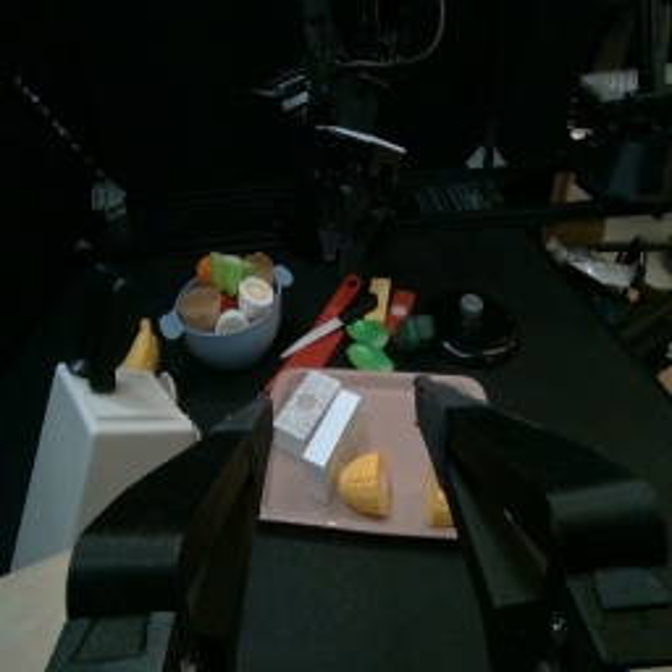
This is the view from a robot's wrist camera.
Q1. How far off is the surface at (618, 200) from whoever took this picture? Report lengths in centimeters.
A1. 72.3cm

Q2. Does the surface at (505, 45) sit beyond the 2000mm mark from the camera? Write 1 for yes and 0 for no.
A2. 0

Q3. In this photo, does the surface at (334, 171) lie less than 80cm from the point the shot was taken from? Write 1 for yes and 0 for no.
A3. 1

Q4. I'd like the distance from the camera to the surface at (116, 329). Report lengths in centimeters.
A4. 26.9cm

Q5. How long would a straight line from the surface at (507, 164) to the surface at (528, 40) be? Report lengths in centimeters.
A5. 17.8cm

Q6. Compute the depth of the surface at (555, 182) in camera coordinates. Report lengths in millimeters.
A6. 860mm

